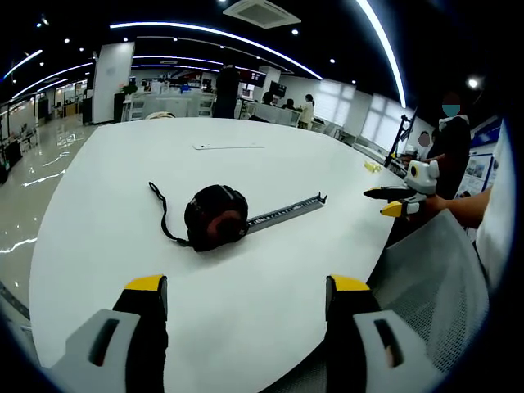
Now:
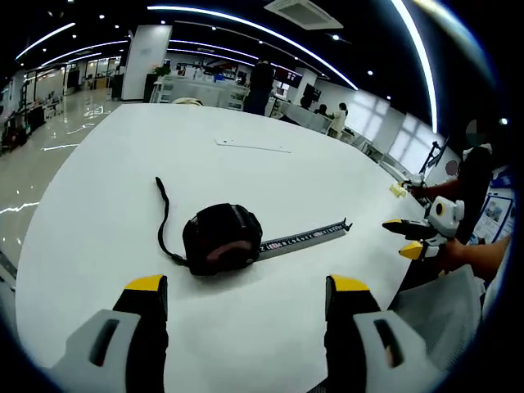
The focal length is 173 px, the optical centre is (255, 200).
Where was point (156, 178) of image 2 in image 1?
[149, 183]
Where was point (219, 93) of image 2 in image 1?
[187, 103]
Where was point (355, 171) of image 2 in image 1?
[327, 155]
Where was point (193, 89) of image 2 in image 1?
[162, 103]
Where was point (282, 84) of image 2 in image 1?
[247, 85]
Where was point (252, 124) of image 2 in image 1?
[225, 127]
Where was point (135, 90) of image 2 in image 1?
[105, 112]
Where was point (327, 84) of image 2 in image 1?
[292, 78]
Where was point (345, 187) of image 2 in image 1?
[319, 170]
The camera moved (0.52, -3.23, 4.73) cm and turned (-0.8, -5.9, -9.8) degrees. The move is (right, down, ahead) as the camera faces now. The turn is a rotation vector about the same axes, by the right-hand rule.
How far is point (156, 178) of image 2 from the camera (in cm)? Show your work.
In image 1: (149, 183)
Lens distortion: too large to triangulate
Depth ≈ 27.5 cm
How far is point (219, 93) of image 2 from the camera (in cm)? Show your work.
In image 1: (187, 103)
Lens distortion: too large to triangulate
Depth ≈ 109.2 cm
